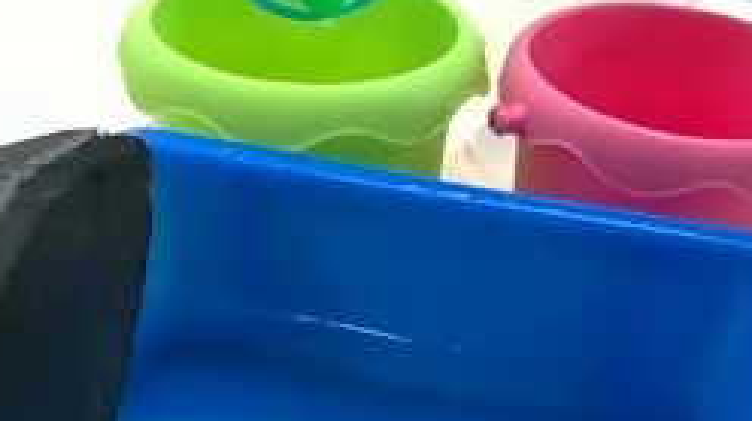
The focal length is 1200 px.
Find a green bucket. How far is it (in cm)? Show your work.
Position in the image: (368, 86)
Endpoints: (130, 30), (485, 91)
Apparent size = √((485 − 130)² + (91 − 30)²) = 360 px
Actual size ≈ 11.3 cm
Distance from the camera = focal length × actual size ÷ apparent size = 1200 × 11.3 ÷ 360 = 37.7 cm
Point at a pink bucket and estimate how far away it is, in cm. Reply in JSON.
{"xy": [671, 92], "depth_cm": 41.7}
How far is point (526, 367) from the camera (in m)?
0.351
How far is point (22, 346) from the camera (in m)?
0.068
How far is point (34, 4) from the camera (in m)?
0.637
